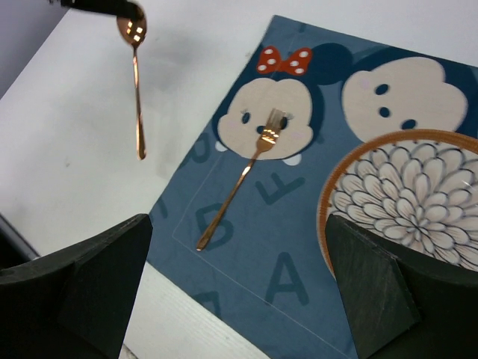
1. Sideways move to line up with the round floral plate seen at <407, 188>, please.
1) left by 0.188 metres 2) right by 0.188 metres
2
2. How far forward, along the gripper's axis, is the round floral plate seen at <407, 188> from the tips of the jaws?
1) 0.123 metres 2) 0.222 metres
1
